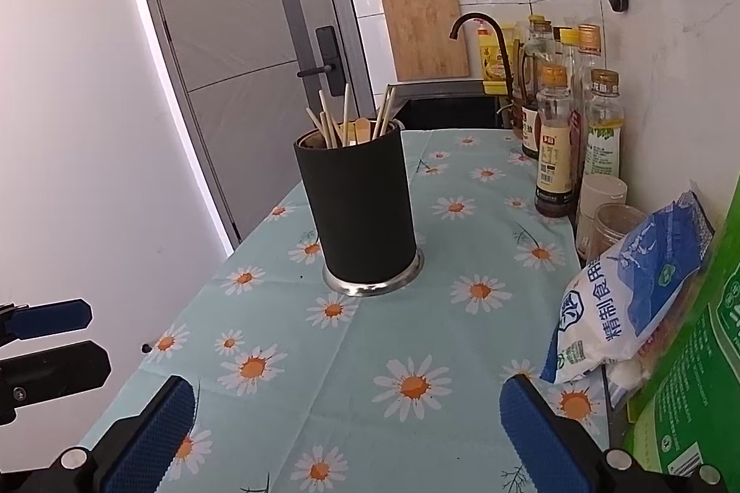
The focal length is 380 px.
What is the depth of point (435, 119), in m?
1.182
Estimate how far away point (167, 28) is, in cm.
131.1
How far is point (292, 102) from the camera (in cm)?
143.0
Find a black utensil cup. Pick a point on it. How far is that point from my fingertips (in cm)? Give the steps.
Where the fingertips would meet: pixel (349, 379), depth ≈ 12.9 cm
Black utensil cup: pixel (354, 186), depth ≈ 34.6 cm
Forward = object depth - fingertip depth = 34.6 - 12.9 = 21.7 cm
Right of the fingertips ≈ 0.7 cm
Down from the fingertips ≈ -11.7 cm
Distance = √(forward² + right² + down²) = √(21.7² + 0.7² + (-11.7)²) = 24.7 cm
